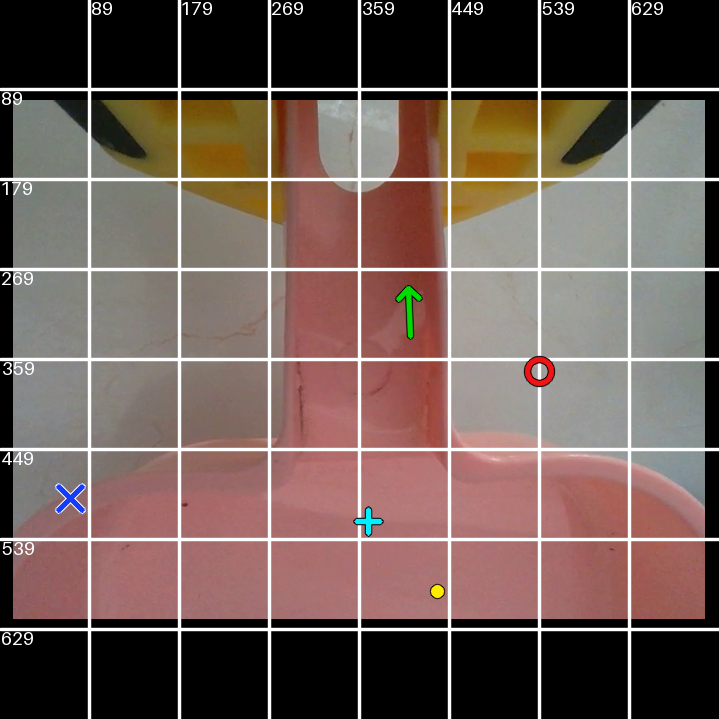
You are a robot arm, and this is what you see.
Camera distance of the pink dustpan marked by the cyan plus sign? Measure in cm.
10.5 cm.
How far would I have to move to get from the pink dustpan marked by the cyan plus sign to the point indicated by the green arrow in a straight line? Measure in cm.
Roughly 6.3 cm.
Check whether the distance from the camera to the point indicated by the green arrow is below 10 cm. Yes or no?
yes
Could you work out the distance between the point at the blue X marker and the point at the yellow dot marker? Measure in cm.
The distance is about 8.4 cm.
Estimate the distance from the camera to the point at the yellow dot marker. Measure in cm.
The point at the yellow dot marker sits about 10.5 cm away.
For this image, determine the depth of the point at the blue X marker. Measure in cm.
It's roughly 6.5 cm from the lens.
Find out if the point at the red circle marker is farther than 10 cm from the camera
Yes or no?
yes
